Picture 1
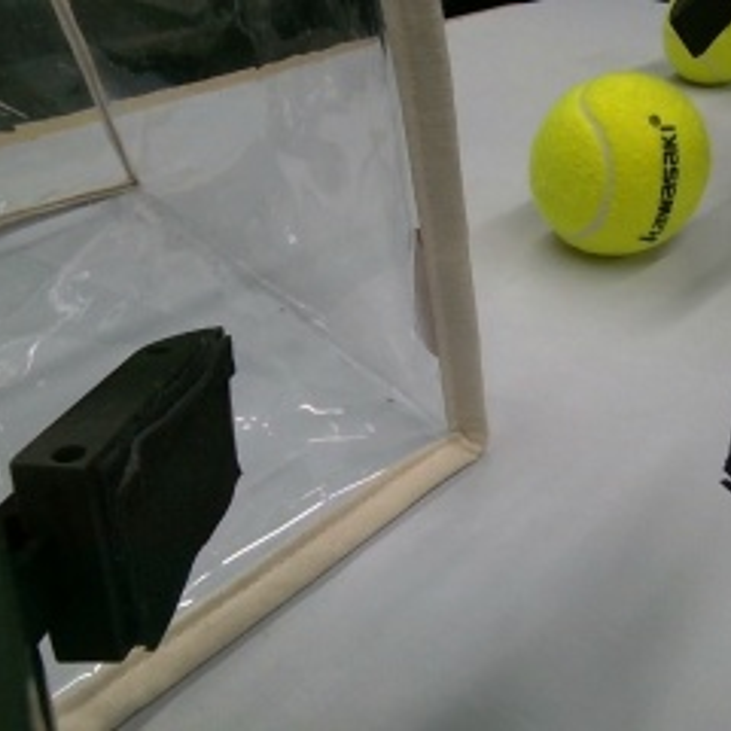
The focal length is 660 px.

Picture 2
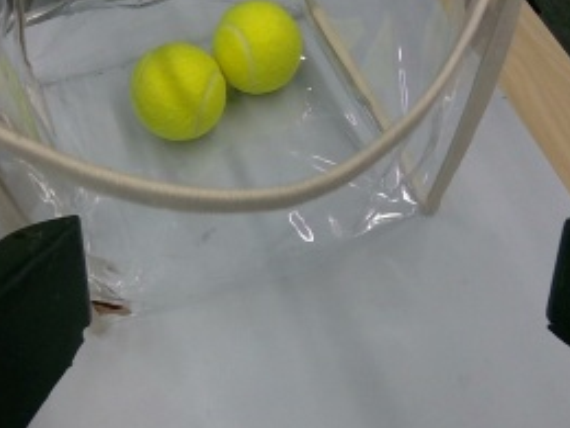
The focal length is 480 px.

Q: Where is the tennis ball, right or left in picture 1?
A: right
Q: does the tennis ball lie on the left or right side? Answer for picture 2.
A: left
